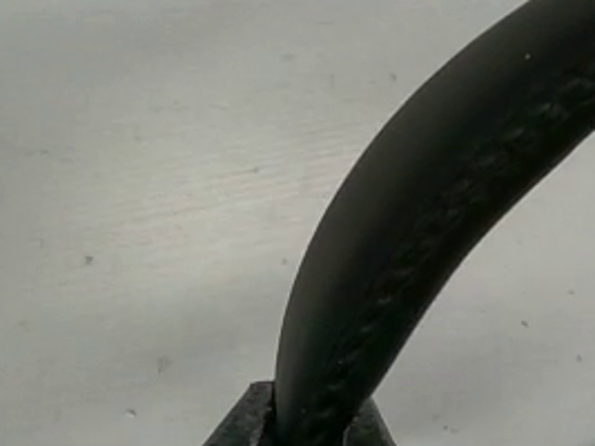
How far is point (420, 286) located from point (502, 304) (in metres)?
0.249

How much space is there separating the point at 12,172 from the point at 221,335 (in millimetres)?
91

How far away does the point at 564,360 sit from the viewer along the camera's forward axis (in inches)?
13.43

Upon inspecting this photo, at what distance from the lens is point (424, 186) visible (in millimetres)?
98

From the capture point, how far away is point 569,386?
340 millimetres

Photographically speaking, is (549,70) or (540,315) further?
(540,315)

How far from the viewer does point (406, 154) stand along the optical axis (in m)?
0.103

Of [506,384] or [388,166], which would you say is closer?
[388,166]

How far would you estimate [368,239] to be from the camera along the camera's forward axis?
0.334ft

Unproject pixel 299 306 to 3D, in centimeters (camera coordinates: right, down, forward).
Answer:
(0.0, 1.1, 11.3)

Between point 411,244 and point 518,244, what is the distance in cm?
25.5

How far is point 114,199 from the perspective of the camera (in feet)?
1.023

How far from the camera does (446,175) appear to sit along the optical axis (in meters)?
0.097

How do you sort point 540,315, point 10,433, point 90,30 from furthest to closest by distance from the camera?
point 540,315, point 90,30, point 10,433

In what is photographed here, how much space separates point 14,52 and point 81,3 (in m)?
0.029

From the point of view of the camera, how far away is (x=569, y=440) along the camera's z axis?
0.338m

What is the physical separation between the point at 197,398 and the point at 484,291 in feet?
0.386

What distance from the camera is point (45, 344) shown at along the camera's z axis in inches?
11.86

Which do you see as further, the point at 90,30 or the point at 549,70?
the point at 90,30

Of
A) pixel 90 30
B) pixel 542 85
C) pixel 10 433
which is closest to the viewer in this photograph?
pixel 542 85

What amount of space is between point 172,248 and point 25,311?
54 millimetres

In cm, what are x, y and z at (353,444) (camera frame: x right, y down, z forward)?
(0.7, 2.8, 10.8)

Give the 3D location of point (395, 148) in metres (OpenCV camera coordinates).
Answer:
(0.012, -0.009, 0.106)
